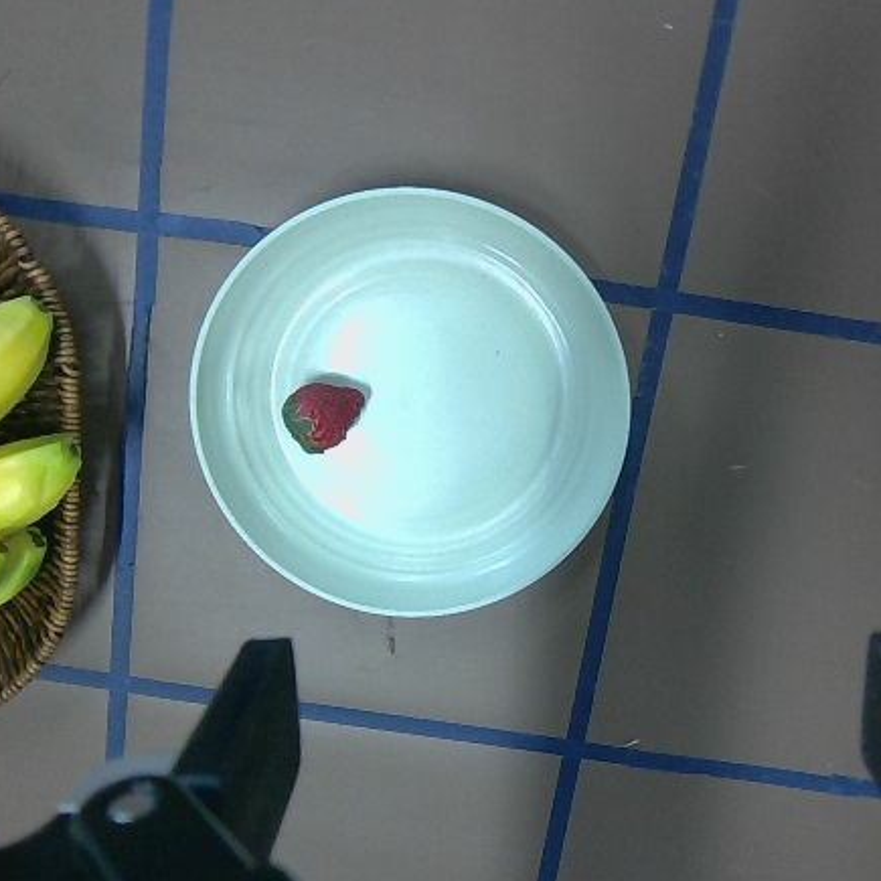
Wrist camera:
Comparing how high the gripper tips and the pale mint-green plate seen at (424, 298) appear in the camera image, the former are lower.
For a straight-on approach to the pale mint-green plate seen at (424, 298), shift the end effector 5.7 cm left and 4.0 cm up.
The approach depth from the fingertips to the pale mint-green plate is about 28.5 cm.
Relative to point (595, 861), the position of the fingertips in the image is higher.
